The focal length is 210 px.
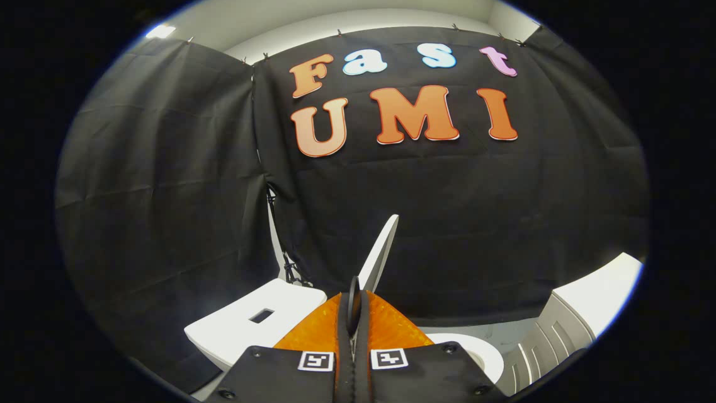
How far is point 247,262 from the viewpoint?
35.94 inches

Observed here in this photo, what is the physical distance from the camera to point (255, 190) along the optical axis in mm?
1079

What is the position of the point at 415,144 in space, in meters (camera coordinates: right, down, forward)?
(0.262, -0.299, 0.878)

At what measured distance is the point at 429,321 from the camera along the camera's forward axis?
0.98 metres

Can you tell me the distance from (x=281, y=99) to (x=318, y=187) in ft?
2.29

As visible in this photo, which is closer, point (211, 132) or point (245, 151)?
point (211, 132)

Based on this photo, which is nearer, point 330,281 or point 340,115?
point 340,115

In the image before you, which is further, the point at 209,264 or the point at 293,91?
the point at 293,91

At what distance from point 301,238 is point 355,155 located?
67.5cm

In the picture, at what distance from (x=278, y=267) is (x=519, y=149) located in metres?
1.52

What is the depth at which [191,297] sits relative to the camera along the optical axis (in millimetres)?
540

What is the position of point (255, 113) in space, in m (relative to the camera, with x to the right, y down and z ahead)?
(-0.648, -0.656, 1.097)

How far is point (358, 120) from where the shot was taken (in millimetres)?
943

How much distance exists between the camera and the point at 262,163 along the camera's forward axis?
115.1cm

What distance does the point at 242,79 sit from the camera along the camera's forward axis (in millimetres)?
996

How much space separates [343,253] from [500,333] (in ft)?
3.67

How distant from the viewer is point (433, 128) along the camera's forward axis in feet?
2.75
